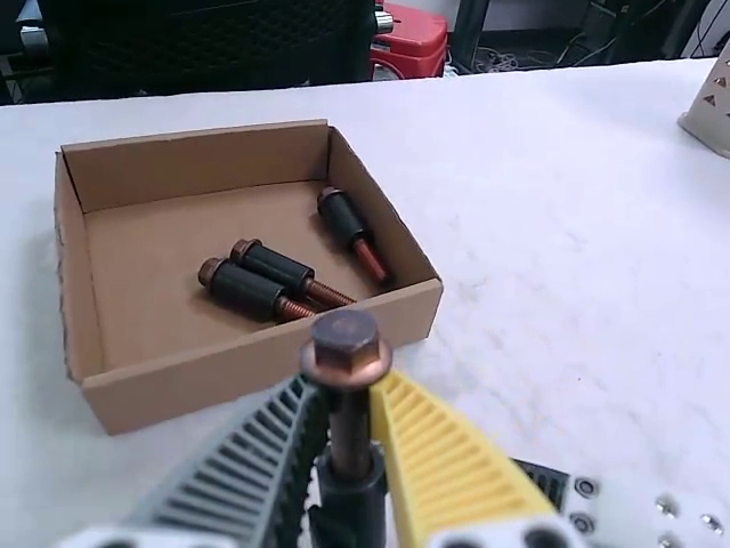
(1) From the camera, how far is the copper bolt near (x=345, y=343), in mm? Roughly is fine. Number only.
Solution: 109
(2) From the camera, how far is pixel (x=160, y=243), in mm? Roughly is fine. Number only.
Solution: 275
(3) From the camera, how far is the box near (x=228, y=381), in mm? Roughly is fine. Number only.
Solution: 214
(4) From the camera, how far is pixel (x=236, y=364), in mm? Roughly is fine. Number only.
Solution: 209
